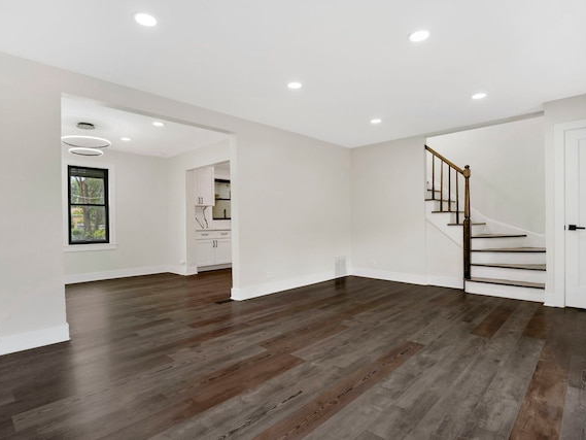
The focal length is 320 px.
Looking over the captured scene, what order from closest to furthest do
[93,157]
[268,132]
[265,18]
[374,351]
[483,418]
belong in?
[483,418]
[265,18]
[374,351]
[268,132]
[93,157]

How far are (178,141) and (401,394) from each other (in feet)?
17.5

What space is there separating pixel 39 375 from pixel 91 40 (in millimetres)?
2594

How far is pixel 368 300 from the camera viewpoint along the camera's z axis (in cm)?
442

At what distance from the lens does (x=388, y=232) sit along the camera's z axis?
588 centimetres

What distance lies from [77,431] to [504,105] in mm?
5210

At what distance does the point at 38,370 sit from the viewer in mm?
2401

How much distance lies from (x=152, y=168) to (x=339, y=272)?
4696 millimetres

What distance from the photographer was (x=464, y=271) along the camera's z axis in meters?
4.91

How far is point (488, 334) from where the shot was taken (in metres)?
3.08

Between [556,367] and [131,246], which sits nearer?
[556,367]

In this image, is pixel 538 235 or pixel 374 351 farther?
pixel 538 235

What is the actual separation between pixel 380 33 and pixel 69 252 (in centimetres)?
637

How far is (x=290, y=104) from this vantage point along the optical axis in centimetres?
398

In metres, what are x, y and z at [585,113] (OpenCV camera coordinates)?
(3.48, -1.26, 3.78)

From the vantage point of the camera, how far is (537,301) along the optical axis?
166 inches

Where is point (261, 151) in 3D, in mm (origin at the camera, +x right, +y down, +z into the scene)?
(-485, -1032, 4806)

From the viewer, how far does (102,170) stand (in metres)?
6.44

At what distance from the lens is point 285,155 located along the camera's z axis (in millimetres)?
5187

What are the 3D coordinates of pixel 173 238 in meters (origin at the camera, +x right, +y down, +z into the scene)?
(-2.70, 0.42, 7.15)

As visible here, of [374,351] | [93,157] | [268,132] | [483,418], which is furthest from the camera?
[93,157]

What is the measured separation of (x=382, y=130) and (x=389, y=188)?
117cm

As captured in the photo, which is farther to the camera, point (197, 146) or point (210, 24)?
point (197, 146)
